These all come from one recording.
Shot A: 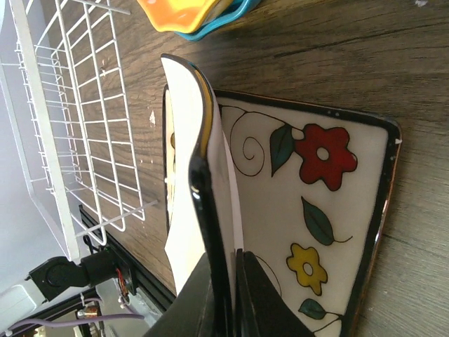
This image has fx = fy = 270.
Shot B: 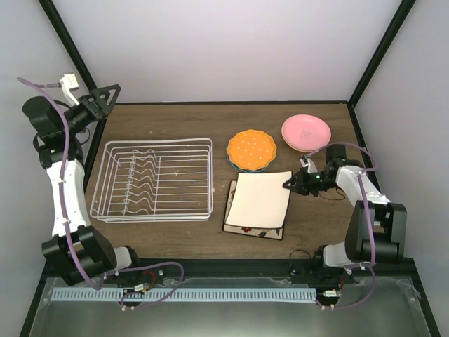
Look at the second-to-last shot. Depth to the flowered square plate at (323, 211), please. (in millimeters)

170 millimetres

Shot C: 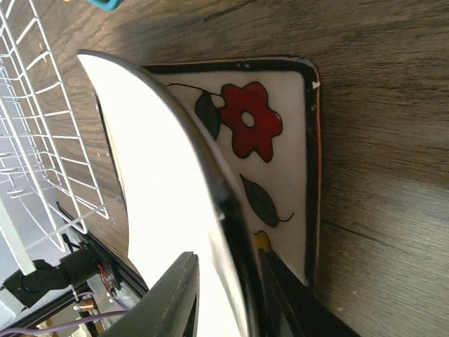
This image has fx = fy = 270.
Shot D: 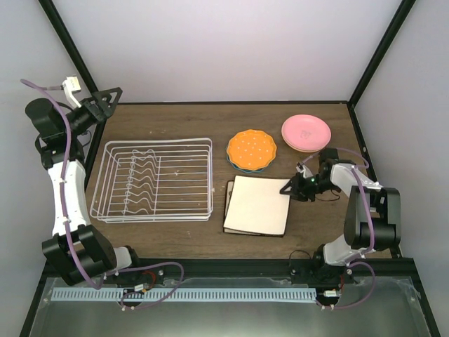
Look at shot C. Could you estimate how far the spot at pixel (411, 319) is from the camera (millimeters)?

119 millimetres

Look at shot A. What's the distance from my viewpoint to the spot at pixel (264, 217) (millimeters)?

212 millimetres

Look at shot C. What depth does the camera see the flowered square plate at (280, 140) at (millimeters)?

123 millimetres

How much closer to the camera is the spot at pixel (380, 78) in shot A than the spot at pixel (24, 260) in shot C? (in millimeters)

126 millimetres

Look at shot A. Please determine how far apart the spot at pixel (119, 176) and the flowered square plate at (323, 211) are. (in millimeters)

389 millimetres

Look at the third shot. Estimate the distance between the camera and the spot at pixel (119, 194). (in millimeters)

343 millimetres

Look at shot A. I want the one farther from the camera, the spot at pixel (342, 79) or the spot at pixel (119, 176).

The spot at pixel (119, 176)

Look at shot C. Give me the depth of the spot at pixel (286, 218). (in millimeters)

136 millimetres

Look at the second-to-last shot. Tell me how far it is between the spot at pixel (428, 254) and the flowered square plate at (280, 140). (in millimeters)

72 millimetres

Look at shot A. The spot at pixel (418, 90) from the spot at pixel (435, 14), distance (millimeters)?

31 millimetres

